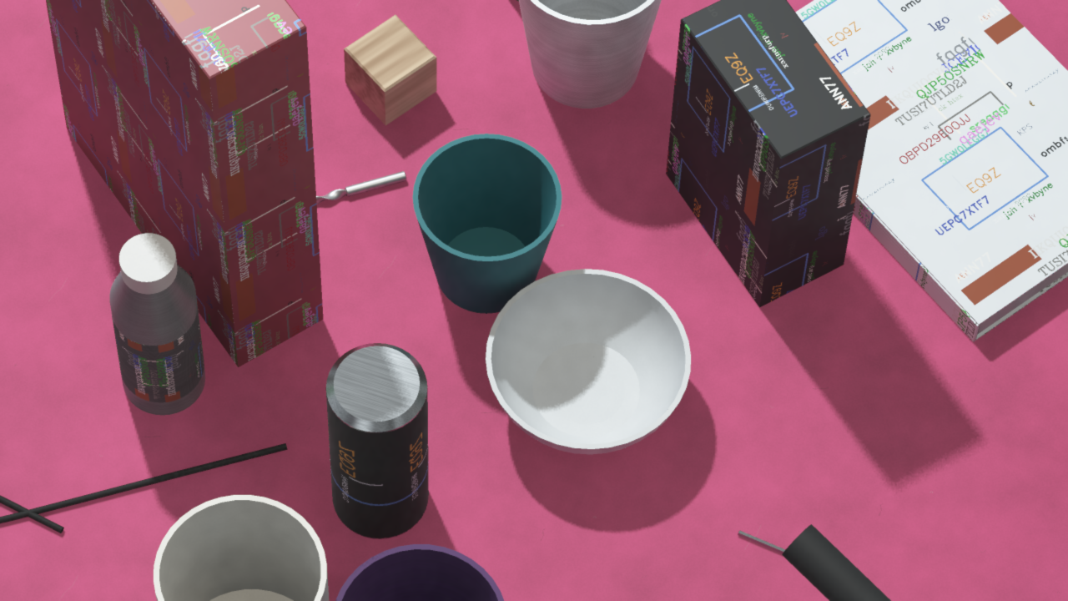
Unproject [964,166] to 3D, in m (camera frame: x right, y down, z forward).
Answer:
(0.248, -0.077, 2.182)

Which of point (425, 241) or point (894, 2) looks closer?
point (425, 241)

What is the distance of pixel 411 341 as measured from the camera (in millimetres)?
2140

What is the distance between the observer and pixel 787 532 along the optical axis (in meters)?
2.085

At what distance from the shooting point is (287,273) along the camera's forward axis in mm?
2076

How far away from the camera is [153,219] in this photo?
2.127 metres

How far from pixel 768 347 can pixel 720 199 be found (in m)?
0.089

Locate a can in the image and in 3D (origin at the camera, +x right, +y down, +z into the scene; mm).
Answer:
[378, 440], at (-81, 73, 1972)

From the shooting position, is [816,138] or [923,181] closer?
[816,138]

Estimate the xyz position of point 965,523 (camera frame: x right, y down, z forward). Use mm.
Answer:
(239, 123, 2090)

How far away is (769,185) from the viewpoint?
6.723 feet

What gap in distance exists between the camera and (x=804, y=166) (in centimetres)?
203.8

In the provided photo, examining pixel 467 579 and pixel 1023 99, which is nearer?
pixel 467 579

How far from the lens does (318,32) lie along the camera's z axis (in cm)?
224.2

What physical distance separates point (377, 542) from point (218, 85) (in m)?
0.318

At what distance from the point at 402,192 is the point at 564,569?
258 mm

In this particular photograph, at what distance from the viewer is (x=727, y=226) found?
2.142m

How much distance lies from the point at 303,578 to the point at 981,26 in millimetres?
539
